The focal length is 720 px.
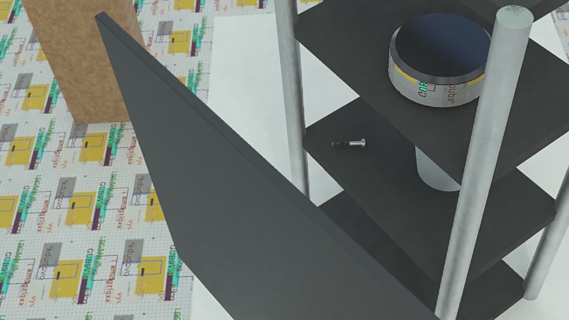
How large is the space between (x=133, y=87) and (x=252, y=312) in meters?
0.22

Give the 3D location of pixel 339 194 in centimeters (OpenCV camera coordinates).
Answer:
(7.2, 4.5, 93.9)

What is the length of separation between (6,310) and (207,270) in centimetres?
135.5

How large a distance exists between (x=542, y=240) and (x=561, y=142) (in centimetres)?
27.9

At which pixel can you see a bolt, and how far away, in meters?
(351,143), 0.773 meters

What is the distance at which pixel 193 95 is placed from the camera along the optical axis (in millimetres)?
444

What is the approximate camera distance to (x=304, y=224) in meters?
0.39

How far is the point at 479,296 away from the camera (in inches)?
32.84

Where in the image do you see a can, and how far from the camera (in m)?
[439, 60], 0.574 m

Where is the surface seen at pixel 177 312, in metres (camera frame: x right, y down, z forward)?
(-0.267, 0.379, 1.794)

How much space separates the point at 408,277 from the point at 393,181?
165 mm

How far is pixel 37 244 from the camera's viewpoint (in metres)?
1.95

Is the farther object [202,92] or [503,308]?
[202,92]

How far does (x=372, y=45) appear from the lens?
641 mm

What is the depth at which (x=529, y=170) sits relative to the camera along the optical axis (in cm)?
96.1

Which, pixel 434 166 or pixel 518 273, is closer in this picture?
pixel 434 166

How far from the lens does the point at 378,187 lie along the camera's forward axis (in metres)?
0.74

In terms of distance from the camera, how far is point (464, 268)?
0.61 meters

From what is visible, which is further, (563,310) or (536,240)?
(536,240)
